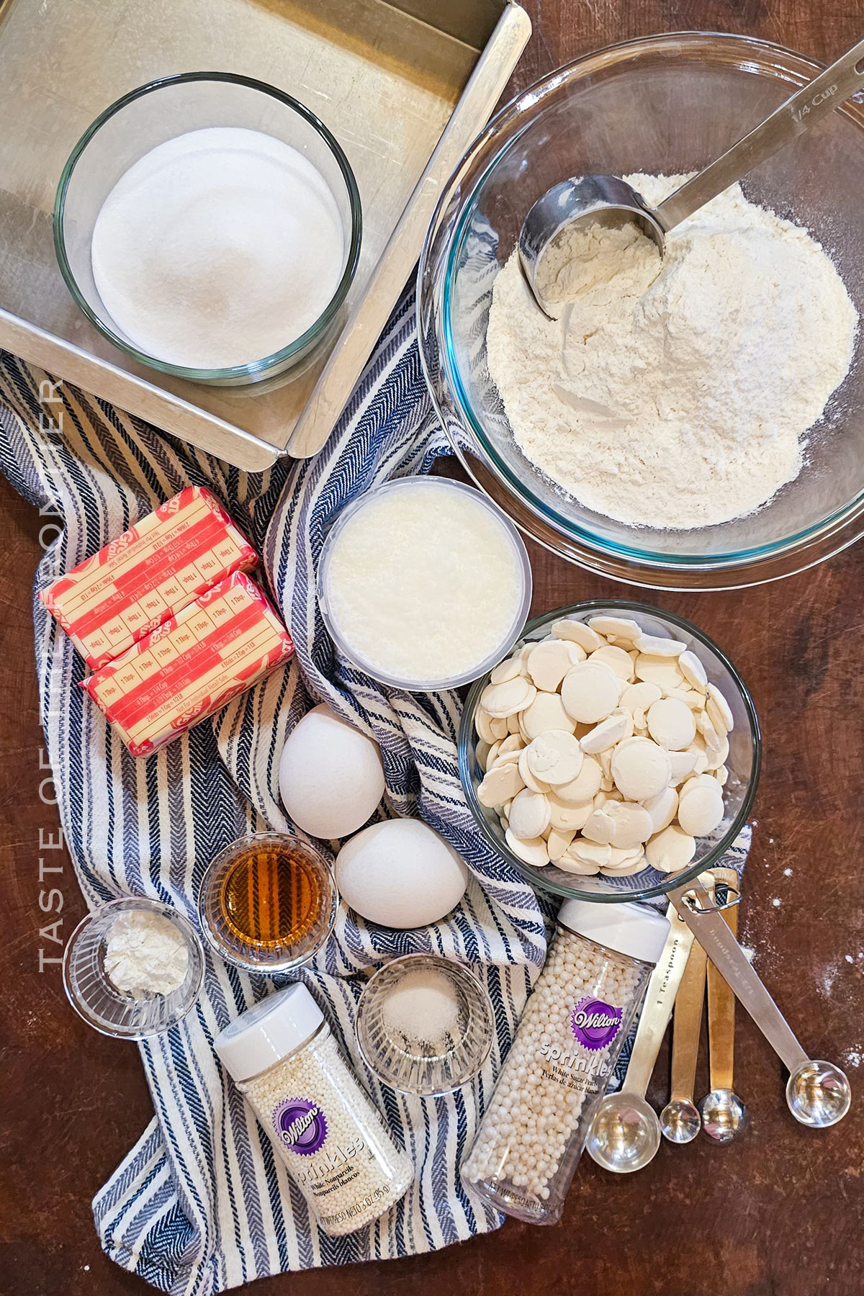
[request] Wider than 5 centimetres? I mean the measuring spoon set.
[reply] yes
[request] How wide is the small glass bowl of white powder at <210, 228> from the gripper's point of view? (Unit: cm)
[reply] about 12 centimetres
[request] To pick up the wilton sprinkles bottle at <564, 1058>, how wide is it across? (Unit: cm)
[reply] about 4 centimetres
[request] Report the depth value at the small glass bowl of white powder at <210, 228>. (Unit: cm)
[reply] about 51 centimetres
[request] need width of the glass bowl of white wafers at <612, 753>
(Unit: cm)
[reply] about 12 centimetres
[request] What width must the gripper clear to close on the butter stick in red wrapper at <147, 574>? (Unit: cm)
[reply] about 4 centimetres
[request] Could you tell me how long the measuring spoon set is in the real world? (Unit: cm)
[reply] about 13 centimetres
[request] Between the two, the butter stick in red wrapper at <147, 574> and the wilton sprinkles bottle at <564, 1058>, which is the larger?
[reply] the wilton sprinkles bottle
